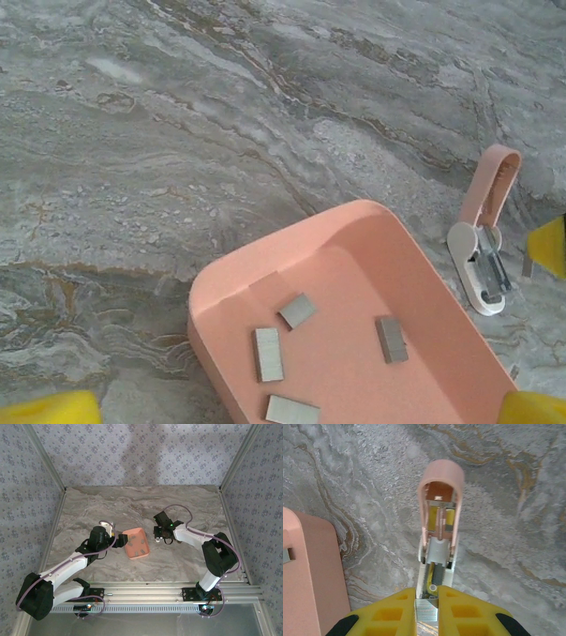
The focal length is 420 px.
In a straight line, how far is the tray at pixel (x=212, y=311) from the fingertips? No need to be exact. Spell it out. Thirteen centimetres
